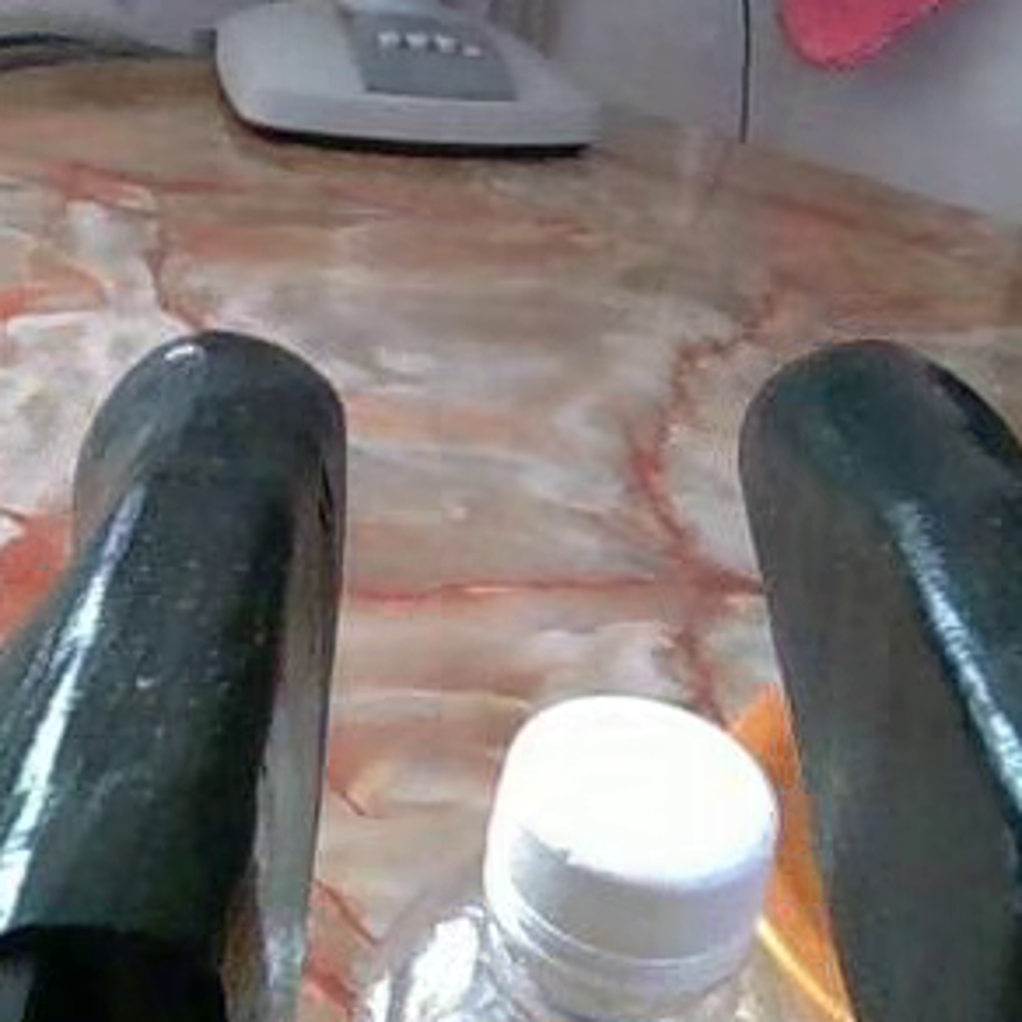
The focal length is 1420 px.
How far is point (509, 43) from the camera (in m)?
0.932
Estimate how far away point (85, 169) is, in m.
0.758
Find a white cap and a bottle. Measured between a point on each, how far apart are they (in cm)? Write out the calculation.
White cap: pixel (631, 834), depth ~ 14.6 cm
Bottle: pixel (568, 1020), depth ~ 15.0 cm
Difference across the image ~ 2.2 cm
Depth difference = 15.0 - 14.6 = 0.4 cm
Distance = sqrt(difference across the image**2 + depth difference**2) = sqrt(2.2**2 + 0.4**2) = 2.2 cm
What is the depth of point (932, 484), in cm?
8.2
